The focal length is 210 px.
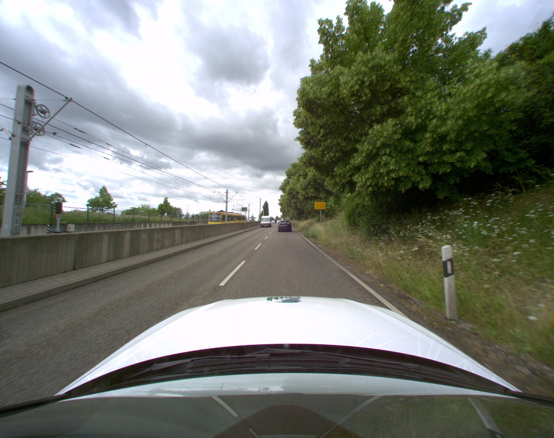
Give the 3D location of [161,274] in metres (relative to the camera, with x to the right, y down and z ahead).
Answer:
(-3.49, 1.61, 6.03)

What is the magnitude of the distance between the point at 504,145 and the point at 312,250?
25.4ft

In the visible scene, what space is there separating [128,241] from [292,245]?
25.9ft

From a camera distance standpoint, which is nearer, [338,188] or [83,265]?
[83,265]

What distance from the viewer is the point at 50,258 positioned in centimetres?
523

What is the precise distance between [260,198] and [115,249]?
161 ft

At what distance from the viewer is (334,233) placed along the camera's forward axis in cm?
1568

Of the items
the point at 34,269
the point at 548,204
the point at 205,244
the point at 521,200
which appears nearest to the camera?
the point at 34,269

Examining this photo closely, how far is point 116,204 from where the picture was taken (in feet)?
92.3

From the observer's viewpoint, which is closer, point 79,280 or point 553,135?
point 79,280

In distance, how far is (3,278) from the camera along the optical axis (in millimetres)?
4347

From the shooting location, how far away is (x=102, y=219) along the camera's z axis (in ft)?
58.2

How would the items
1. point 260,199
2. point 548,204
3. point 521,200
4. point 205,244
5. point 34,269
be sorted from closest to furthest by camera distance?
point 34,269 → point 548,204 → point 521,200 → point 205,244 → point 260,199

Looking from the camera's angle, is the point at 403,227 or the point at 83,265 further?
the point at 403,227

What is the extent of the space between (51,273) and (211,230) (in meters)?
11.8

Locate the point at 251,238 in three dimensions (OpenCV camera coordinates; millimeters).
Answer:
(-2492, 1747, 17273)

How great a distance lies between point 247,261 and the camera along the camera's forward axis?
761cm

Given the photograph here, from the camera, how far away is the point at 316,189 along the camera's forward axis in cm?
2303

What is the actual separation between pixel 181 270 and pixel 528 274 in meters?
8.17

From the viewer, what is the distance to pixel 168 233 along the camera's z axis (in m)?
10.6

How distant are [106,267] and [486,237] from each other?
1054 cm

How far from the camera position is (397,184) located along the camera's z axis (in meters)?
7.15

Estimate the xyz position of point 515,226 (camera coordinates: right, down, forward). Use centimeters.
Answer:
(582, 21, 513)
